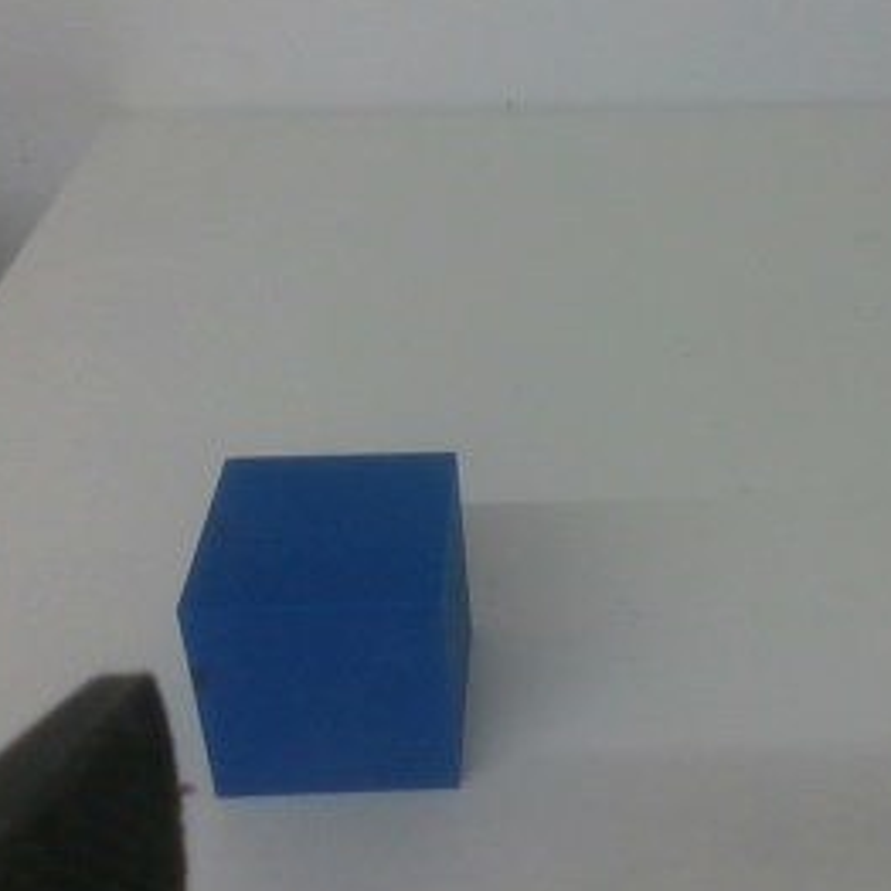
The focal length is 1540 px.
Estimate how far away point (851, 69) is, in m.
0.624
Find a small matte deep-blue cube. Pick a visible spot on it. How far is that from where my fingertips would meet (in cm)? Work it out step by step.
Where the fingertips would meet: at (673, 747), depth ≈ 11.9 cm
Small matte deep-blue cube: at (328, 620), depth ≈ 30.0 cm
Forward = object depth − fingertip depth = 30.0 − 11.9 = 18.1 cm
Right of the fingertips ≈ -6.2 cm
Down from the fingertips ≈ 1.9 cm
Straight-line distance = √(forward² + right² + down²) = √(18.1² + (-6.2)² + 1.9²) = 19.2 cm
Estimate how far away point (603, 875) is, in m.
0.302
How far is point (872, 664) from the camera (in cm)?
35.0
